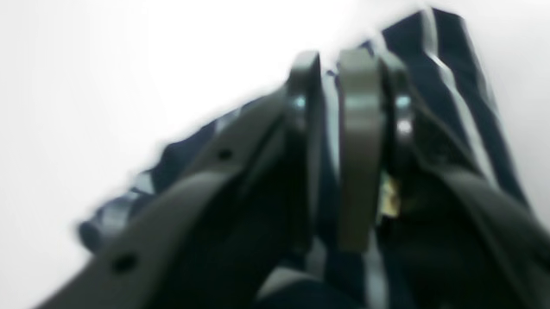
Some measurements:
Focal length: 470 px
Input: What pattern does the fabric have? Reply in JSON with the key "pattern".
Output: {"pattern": "stripes"}
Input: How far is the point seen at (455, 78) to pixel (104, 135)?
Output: approx. 0.220 m
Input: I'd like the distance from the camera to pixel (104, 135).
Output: approx. 0.314 m
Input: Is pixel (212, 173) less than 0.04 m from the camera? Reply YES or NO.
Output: NO
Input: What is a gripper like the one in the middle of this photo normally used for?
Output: Grasping and holding objects
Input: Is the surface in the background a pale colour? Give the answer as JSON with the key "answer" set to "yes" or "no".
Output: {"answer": "yes"}
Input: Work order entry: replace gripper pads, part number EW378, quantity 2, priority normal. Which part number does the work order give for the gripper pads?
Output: EW378
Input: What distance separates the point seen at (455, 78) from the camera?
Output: approx. 0.197 m
